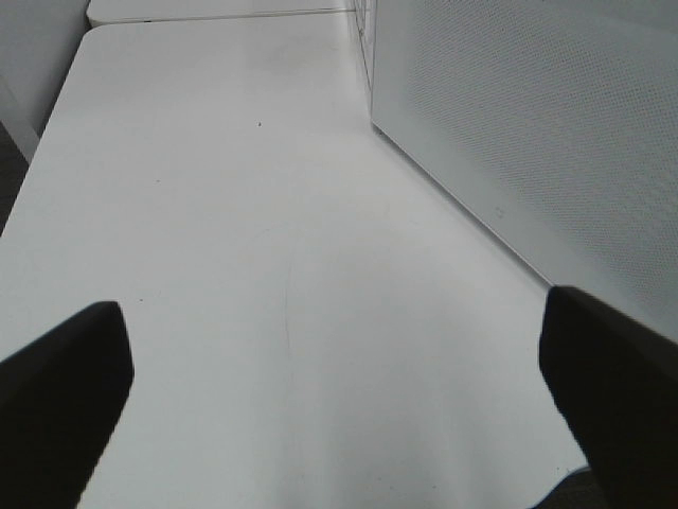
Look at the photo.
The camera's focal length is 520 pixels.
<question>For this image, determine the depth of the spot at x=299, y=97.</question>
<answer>58.6 centimetres</answer>
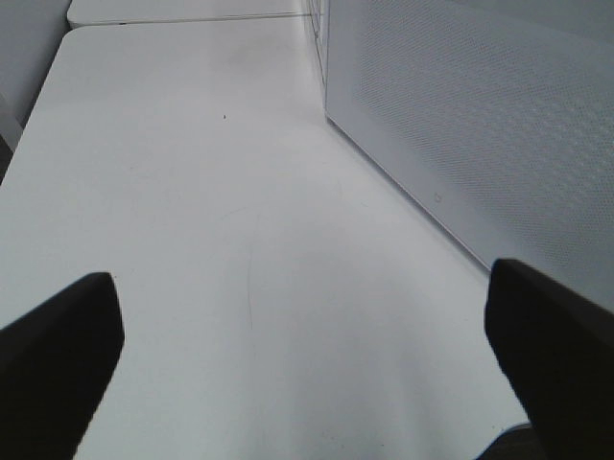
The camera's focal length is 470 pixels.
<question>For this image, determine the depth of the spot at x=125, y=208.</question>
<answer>45.8 centimetres</answer>
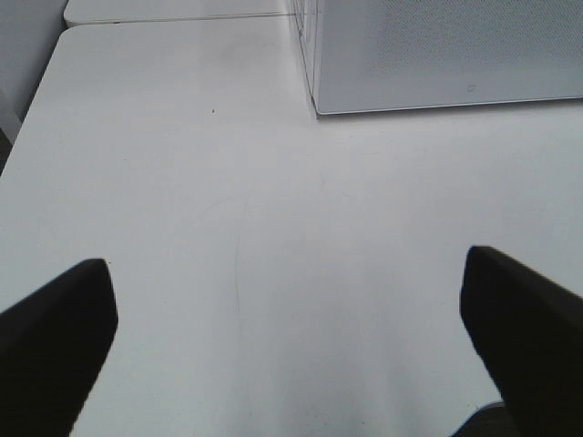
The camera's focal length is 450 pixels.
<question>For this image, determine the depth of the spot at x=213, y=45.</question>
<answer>64.3 centimetres</answer>
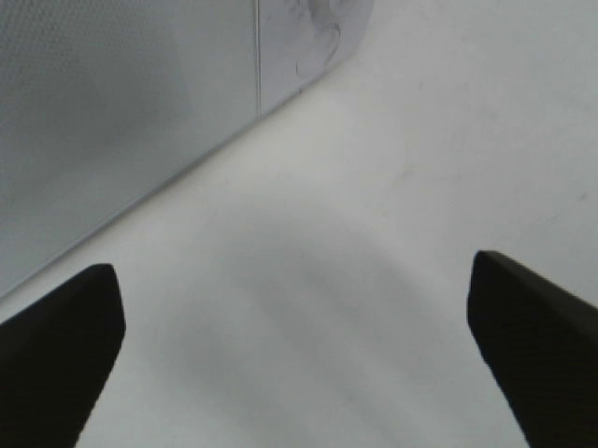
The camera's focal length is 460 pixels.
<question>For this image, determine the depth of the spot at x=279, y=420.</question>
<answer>24.4 centimetres</answer>
